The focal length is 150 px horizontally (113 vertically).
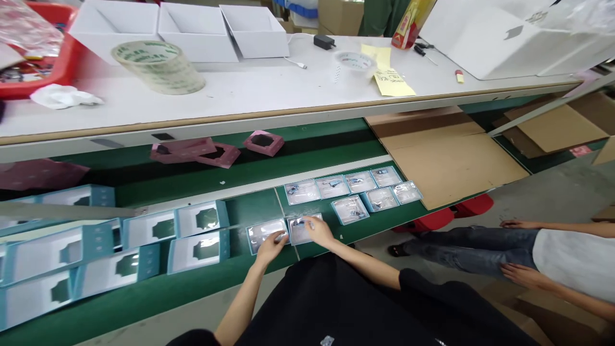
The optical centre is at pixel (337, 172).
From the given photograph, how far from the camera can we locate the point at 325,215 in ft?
2.180

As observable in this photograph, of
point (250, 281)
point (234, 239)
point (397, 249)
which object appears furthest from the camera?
point (397, 249)

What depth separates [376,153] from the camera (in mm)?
870

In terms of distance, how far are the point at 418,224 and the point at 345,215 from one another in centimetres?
72.7

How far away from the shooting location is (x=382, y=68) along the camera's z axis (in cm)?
42.2

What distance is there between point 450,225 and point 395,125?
1.913 m

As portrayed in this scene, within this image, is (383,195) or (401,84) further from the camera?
(383,195)

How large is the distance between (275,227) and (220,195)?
1.007 ft

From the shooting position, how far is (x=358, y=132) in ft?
2.930

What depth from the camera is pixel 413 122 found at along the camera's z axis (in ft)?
3.331

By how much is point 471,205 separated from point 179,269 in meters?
1.776

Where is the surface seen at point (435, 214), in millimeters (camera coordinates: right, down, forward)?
(697, 399, 1075)

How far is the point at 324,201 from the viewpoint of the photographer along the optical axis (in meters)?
0.696

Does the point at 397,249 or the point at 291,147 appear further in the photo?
the point at 397,249

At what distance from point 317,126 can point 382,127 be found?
406mm

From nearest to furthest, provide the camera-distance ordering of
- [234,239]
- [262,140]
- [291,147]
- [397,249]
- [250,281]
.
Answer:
[250,281], [234,239], [262,140], [291,147], [397,249]

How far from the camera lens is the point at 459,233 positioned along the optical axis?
108.0 centimetres

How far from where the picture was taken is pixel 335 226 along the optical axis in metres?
0.665

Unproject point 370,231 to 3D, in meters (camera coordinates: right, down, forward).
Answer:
(0.148, 0.357, 0.689)

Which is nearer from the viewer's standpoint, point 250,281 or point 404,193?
point 250,281

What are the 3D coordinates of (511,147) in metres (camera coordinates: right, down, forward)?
(1.335, -0.255, 1.155)

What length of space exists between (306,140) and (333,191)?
39.2 cm

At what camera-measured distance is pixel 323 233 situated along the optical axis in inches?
18.36
